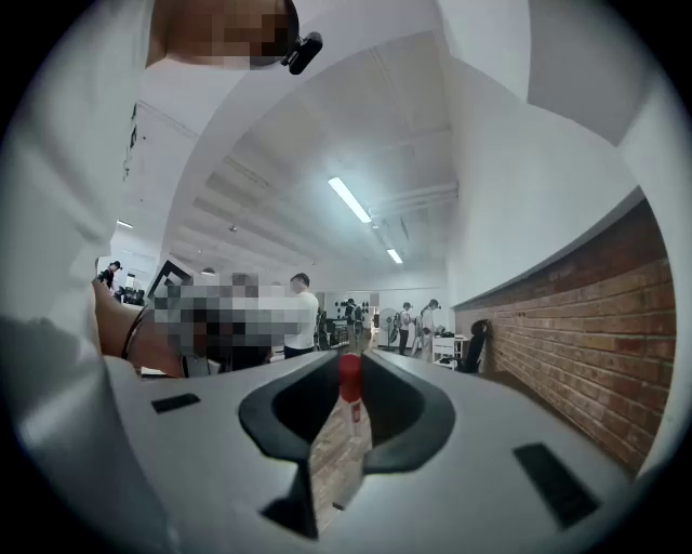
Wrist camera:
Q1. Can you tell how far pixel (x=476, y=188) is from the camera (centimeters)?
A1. About 111.8 cm.

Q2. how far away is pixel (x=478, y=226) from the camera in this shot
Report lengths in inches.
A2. About 50.4 in.

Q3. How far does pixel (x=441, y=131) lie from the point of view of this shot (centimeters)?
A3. About 129.0 cm.

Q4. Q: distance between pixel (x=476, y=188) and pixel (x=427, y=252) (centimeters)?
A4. About 393.0 cm.

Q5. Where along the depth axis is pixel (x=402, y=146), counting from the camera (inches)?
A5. About 66.3 in.

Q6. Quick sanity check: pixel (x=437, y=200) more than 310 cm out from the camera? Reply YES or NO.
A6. NO.

